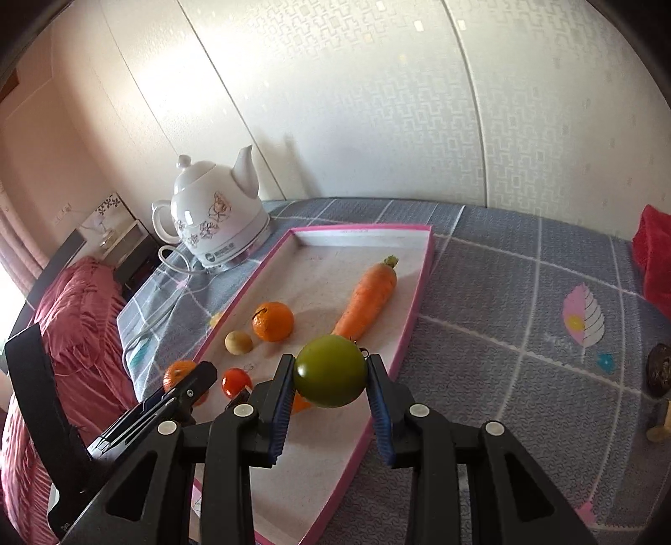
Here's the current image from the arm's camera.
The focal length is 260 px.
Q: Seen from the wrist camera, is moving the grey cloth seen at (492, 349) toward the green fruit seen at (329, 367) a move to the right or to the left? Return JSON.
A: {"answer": "left"}
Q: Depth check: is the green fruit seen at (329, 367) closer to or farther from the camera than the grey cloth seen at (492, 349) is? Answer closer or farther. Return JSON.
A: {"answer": "closer"}
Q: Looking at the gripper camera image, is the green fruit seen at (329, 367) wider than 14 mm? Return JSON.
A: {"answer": true}
